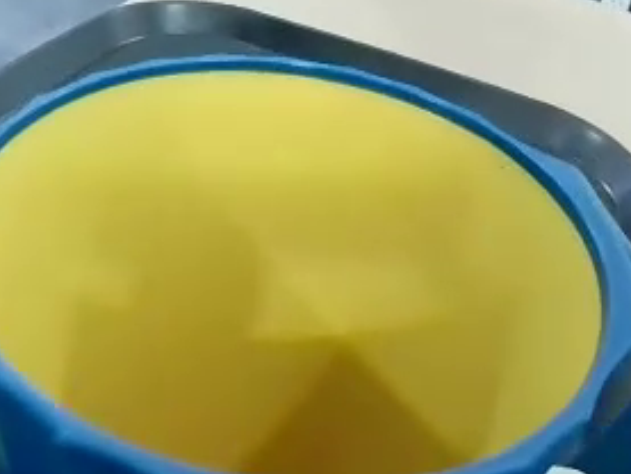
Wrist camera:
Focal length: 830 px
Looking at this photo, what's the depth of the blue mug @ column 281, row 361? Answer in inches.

5.7

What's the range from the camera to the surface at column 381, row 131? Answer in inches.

4.7

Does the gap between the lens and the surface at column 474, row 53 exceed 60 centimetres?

nope

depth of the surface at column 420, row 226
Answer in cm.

12.4

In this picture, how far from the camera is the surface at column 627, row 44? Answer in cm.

49.8

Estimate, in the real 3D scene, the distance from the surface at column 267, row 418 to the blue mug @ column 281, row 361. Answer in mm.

14

